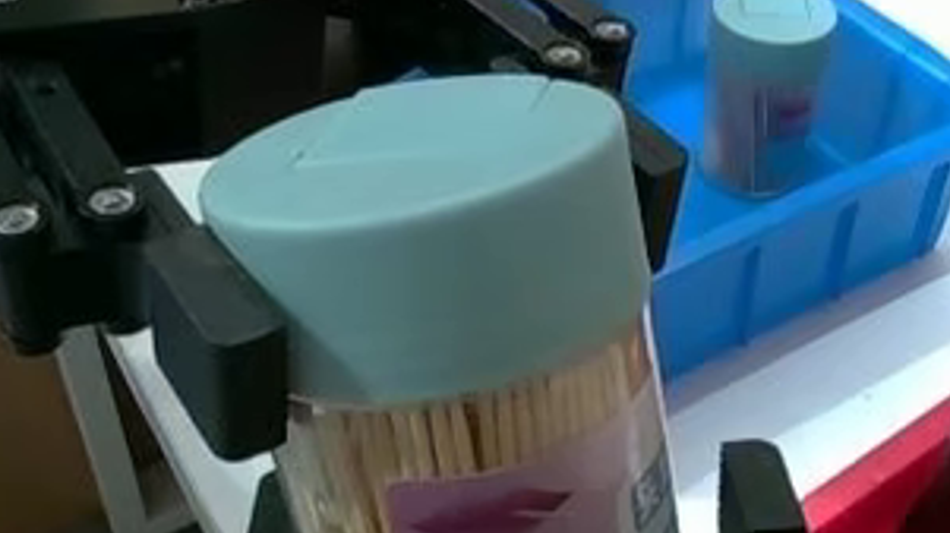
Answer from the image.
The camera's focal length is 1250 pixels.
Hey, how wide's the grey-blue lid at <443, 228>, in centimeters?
4.2cm.
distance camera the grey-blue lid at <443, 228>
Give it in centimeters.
12.3cm.
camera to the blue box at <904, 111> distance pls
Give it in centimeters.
50.5cm.
